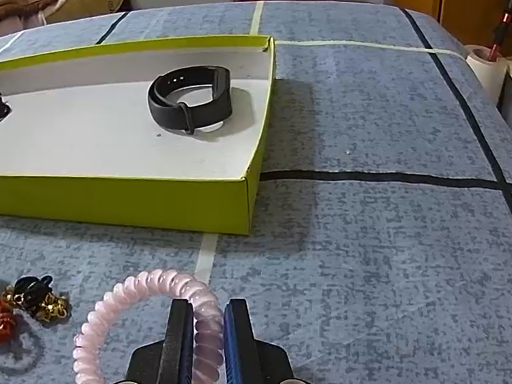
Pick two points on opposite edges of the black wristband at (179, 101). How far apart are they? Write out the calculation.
True size ≈ 5.0 cm
Endpoints: (148, 103), (230, 98)
Apparent size = √((230 - 148)² + (103 - 98)²) = 82 px
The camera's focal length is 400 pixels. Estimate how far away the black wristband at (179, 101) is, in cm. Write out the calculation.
Distance = focal length × true size / apparent size = 400 × 5.0 / 82 = 24.4 cm
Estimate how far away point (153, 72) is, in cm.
29.0
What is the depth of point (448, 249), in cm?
15.6
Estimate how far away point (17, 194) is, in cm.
19.1
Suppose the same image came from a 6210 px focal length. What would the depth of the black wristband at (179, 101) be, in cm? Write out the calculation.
Distance = focal length × true size / apparent size = 6210 × 5.0 / 82 = 378.7 cm
